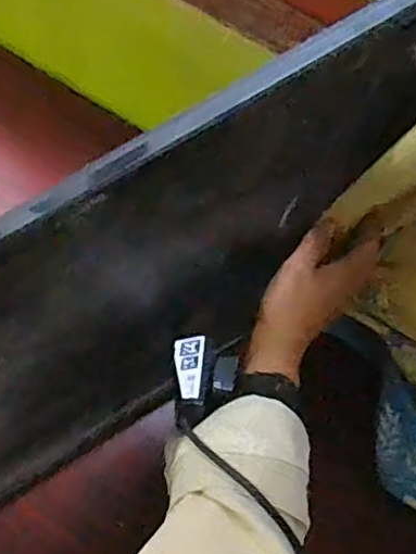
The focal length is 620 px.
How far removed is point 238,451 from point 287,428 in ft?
0.124

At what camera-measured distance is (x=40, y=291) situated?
353mm

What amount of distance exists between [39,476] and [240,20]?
0.428 m

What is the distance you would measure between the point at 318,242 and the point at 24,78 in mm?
520

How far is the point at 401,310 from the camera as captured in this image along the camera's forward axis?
21.74 inches

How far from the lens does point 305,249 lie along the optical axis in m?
0.488

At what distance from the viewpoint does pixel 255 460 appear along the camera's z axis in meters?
0.385

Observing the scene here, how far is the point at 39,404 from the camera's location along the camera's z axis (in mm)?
465

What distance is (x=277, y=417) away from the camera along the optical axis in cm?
40.3

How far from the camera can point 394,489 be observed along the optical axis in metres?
0.583

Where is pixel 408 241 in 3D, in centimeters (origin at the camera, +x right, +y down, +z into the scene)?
(15.9, -2.4, 54.1)

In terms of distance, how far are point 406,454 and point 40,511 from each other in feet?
1.131

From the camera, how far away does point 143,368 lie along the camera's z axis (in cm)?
51.6

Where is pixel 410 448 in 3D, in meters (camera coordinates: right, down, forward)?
(0.178, 0.157, 0.570)

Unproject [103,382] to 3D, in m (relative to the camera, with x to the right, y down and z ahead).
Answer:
(-0.087, 0.089, 0.501)

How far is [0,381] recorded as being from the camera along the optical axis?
409mm
